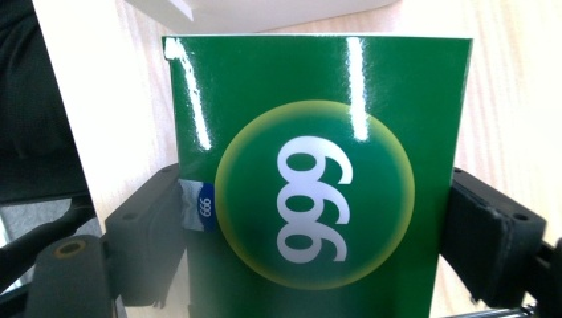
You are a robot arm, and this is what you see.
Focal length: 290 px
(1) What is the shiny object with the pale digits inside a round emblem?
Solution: It looks like a glossy green box, with 999 or 666 printed on it depending on which way up it is read.
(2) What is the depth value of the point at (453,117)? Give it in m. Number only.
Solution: 0.071
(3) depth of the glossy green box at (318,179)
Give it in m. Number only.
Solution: 0.075
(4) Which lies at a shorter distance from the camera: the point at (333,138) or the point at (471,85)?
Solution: point at (333,138)
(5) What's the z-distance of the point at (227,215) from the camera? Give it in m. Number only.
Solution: 0.080
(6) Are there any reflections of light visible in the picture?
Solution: Yes, bright white streaks of glare show on the shiny surface near the top.
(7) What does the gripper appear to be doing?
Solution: It seems to be gripping a box between its two dark jaws, or about to do so, above a light wooden surface.
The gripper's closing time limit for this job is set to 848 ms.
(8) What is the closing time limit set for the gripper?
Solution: 848 ms
